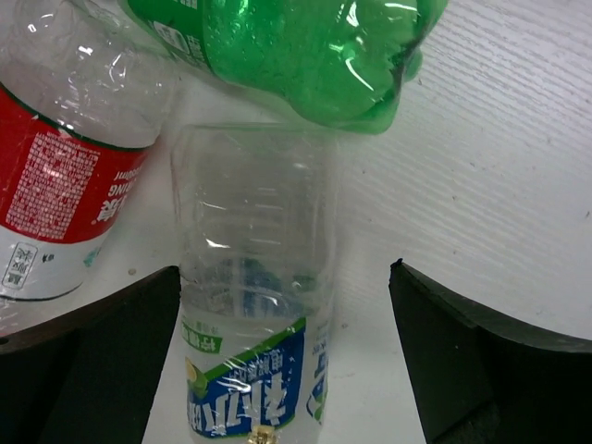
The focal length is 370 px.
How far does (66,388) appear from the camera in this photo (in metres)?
0.08

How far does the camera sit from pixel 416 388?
0.12m

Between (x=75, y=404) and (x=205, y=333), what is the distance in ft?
0.22

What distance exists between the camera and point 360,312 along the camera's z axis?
0.20 m

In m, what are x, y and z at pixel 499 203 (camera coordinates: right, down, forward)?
(0.095, -0.010, 0.172)

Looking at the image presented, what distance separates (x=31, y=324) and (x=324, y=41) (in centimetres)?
19.1

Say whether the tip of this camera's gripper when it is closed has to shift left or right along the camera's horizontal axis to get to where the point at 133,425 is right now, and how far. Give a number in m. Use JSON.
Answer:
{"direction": "left", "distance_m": 0.043}

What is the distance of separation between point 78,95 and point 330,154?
0.11 m

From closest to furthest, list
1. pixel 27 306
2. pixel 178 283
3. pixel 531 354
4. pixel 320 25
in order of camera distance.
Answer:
pixel 531 354, pixel 320 25, pixel 178 283, pixel 27 306

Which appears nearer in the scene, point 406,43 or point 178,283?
point 406,43

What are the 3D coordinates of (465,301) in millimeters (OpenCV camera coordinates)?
(46, 21, 100)

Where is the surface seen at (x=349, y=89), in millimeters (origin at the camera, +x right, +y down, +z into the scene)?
(17, -44, 119)

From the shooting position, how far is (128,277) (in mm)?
217

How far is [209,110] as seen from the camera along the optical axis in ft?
0.59

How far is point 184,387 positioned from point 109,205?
0.14 m

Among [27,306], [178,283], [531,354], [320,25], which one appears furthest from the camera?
[27,306]

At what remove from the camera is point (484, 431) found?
0.247 ft

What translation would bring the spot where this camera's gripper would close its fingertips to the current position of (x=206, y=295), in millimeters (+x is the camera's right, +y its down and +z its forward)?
(-31, 9, -4)

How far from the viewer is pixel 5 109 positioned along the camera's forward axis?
5.15 inches

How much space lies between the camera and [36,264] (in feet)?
0.52

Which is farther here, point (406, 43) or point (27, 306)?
point (27, 306)

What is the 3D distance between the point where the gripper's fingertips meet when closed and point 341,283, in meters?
0.06

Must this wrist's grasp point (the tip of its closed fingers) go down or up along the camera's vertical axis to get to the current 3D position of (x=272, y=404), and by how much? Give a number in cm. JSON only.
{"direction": "down", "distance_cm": 5.4}

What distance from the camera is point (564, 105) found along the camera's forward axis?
155mm

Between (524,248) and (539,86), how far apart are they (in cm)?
7.4

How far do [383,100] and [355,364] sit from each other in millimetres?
151

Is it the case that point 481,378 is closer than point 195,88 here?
Yes
